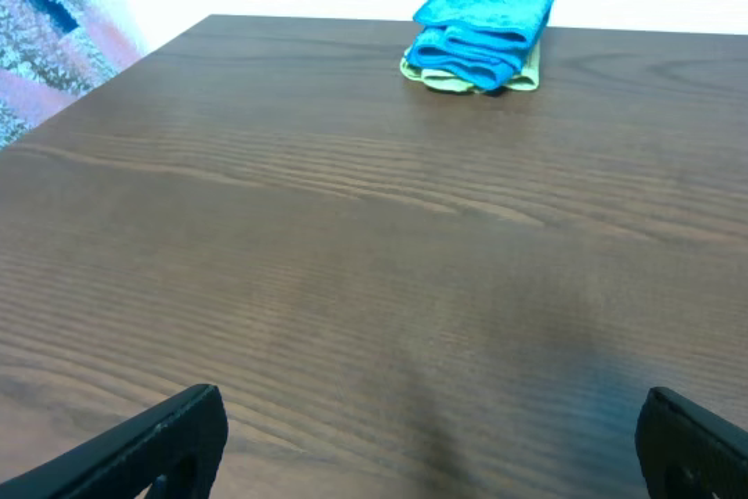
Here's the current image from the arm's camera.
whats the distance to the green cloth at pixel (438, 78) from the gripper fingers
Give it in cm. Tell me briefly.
The green cloth at pixel (438, 78) is located 39.6 cm from the end effector's fingertips.
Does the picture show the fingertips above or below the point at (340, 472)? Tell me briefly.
The fingertips appear above the point at (340, 472) in the picture.
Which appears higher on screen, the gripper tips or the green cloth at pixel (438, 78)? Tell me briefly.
The green cloth at pixel (438, 78) is higher in the shot.
